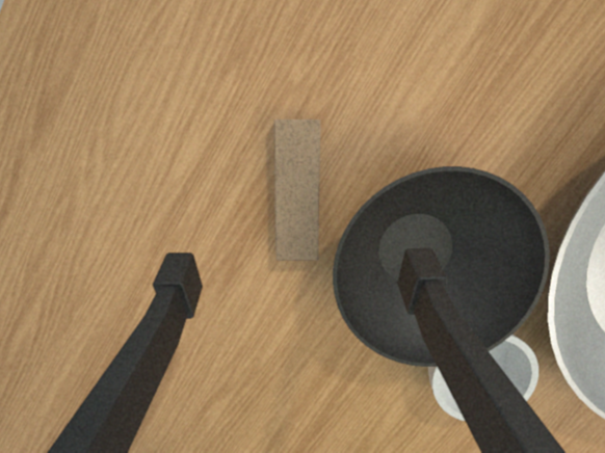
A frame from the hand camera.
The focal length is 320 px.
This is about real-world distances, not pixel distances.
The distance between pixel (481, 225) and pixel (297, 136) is 121 mm.
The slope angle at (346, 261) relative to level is 52°.
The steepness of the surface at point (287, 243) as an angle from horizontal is 0°.
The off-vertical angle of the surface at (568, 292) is 63°.
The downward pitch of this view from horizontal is 73°.
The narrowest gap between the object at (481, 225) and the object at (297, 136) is 20 mm.
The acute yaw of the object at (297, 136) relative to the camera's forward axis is 4°.
